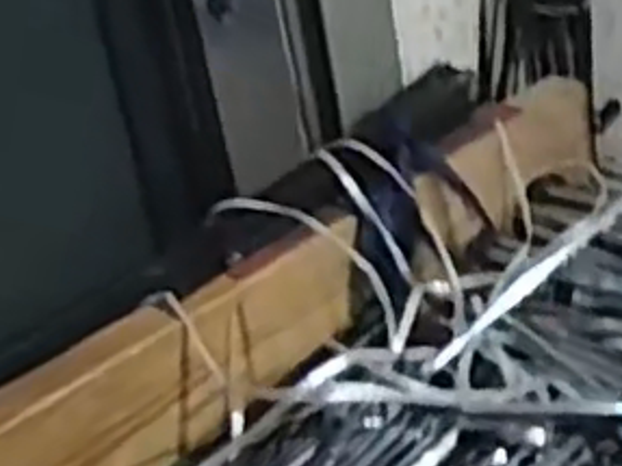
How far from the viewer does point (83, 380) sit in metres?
0.726

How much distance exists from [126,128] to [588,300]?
512mm

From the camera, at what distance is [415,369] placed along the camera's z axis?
2.493 ft

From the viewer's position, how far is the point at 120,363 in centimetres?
73.9

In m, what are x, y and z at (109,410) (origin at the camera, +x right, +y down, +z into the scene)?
(-0.112, 0.099, 0.740)

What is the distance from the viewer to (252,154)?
114.6cm

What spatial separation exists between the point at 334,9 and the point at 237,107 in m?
0.271

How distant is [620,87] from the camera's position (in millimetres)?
1054

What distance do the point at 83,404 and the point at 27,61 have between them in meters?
1.056

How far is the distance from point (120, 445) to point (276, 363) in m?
0.116

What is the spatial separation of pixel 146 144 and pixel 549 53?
0.392 m

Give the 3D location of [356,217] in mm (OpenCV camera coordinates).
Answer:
(31, -10, 840)

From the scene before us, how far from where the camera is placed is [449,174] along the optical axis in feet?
2.883

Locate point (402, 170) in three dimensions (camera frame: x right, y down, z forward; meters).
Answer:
(0.063, -0.043, 0.862)

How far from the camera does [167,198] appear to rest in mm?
1205

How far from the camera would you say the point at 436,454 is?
0.688 m

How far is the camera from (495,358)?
0.800 meters
